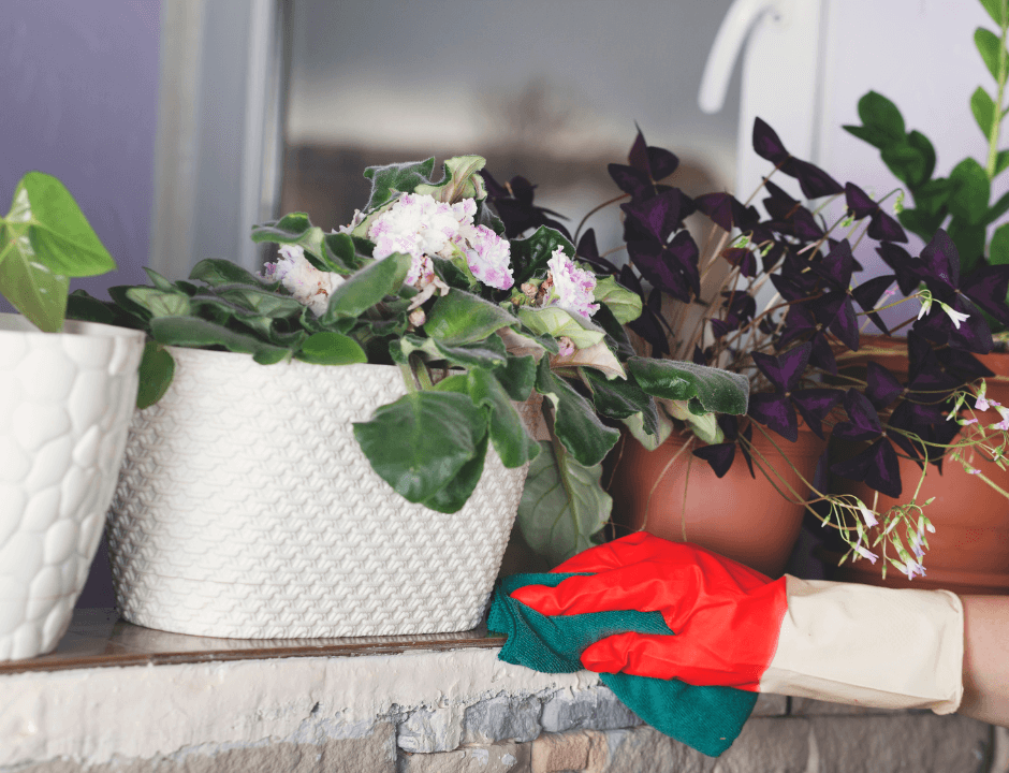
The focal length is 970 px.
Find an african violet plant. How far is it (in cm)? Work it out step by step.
Location: (441, 338)
Edges: (76, 295), (742, 408)
Span in pixels = √((742 − 76)² + (408 − 295)²) = 676 px
Physical span ≈ 39.9 cm
Depth = focal length × physical span ÷ span in pixels = 970 × 39.9 ÷ 676 = 57.3 cm
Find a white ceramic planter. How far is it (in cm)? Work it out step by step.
Location: (290, 511)
Edges: (122, 472), (499, 563)
Span in pixels = √((499 − 122)² + (563 − 472)²) = 388 px
Physical span ≈ 22.3 cm
Depth = focal length × physical span ÷ span in pixels = 970 × 22.3 ÷ 388 = 55.8 cm
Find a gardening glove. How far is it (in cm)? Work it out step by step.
Location: (762, 628)
Edges: (517, 589), (962, 664)
Span in pixels = √((962 − 517)² + (664 − 589)²) = 451 px
Physical span ≈ 28.4 cm
Depth = focal length × physical span ÷ span in pixels = 970 × 28.4 ÷ 451 = 61.1 cm
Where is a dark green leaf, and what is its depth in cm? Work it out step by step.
Location: (206, 335)
Edges: (150, 325), (288, 350)
Span in pixels = √((288 − 150)² + (350 − 325)²) = 140 px
Physical span ≈ 7.5 cm
Depth = focal length × physical span ÷ span in pixels = 970 × 7.5 ÷ 140 = 52.0 cm
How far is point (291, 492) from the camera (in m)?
0.549
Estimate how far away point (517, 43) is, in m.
0.953
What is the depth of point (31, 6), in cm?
70.3
